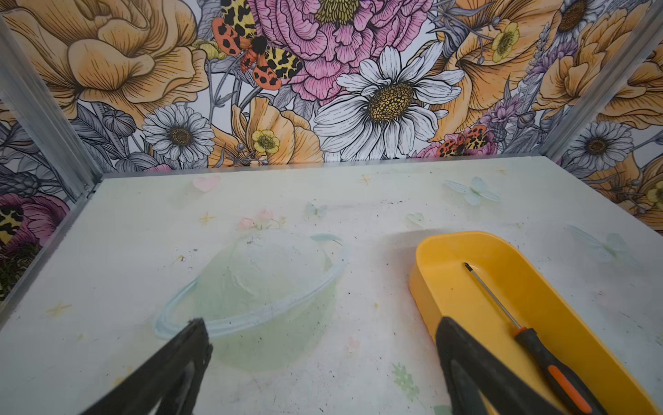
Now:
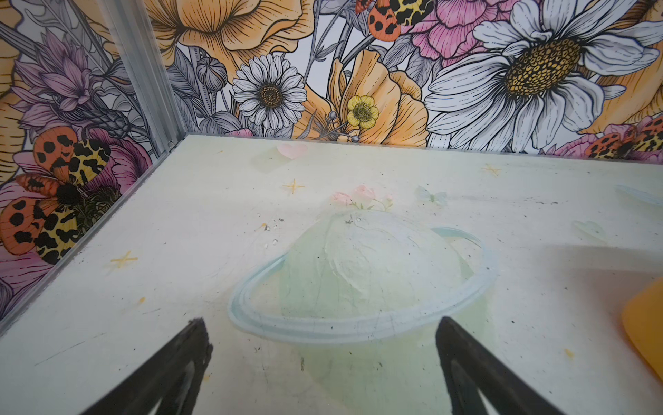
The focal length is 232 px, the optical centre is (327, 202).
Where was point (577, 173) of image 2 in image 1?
[424, 174]
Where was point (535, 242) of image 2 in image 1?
[379, 235]
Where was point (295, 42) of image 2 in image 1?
[194, 94]
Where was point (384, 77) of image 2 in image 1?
[277, 115]
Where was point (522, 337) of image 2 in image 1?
[352, 302]
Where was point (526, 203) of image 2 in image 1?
[382, 205]
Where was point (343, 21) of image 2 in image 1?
[233, 77]
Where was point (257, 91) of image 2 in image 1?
[167, 133]
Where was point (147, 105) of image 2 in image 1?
[54, 157]
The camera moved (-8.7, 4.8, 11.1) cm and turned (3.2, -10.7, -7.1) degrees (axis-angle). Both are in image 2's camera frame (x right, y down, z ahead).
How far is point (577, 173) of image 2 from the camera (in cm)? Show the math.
In image 1: (424, 174)
Lens distortion: small
With the camera's turn undone = (424, 174) rotated by (-3.2, 10.7, 7.1) degrees = (482, 201)
Shift in x = 482 - 577 = -95 px
Pixels from centre = 482 - 327 = 155 px
Depth = (focal length × move right - pixels from centre × move ahead) / shift = (232 × (-8.7) - 155 × 11.1) / (-95) = (-2018.4 - 1720.5) / (-95) = -3738.9 / (-95) = 39.4 cm
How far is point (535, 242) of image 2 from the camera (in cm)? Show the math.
In image 1: (379, 235)
Lens distortion: small
With the camera's turn undone = (379, 235) rotated by (-3.2, 10.7, 7.1) degrees = (422, 260)
Shift in x = 422 - 535 = -113 px
Pixels from centre = 422 - 327 = 95 px
Depth = (focal length × move right - pixels from centre × move ahead) / shift = (232 × (-8.7) - 95 × 11.1) / (-113) = (-2018.4 - 1054.5) / (-113) = -3072.9 / (-113) = 27.2 cm
